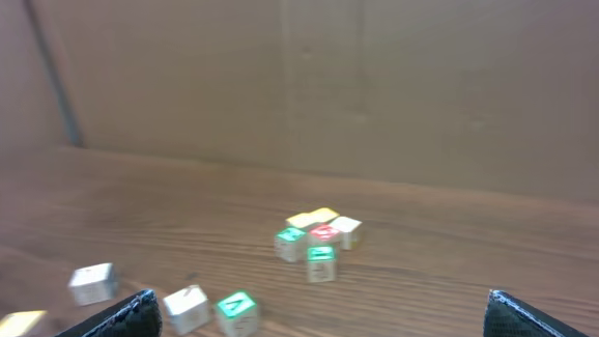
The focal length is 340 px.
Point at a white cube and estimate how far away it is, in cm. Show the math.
Pixel: (93, 283)
Edges: (89, 266), (97, 302)
Apparent span = sqrt((97 - 89)**2 + (302 - 266)**2) = 37 px
Physical span ~ 4.0 cm
Distance = focal length * physical span / apparent span = 340 * 4.0 / 37 = 36.8 cm
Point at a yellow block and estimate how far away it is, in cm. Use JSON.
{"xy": [16, 325], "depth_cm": 30.5}
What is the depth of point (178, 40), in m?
0.698
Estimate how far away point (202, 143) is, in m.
0.781
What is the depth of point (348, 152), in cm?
66.0
